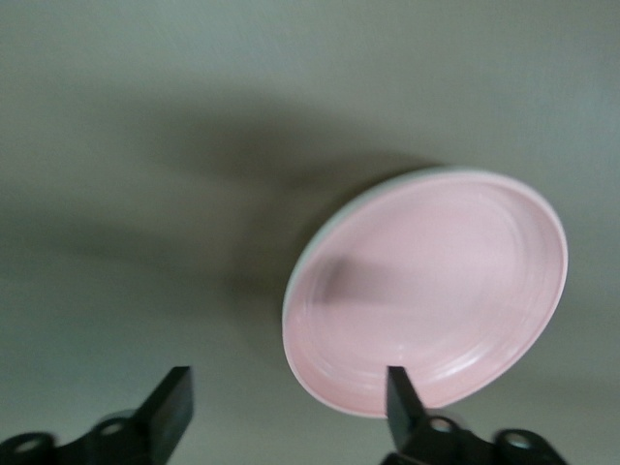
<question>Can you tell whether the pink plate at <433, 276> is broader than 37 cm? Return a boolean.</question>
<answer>False</answer>
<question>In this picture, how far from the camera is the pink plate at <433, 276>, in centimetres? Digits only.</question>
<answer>26.4</answer>
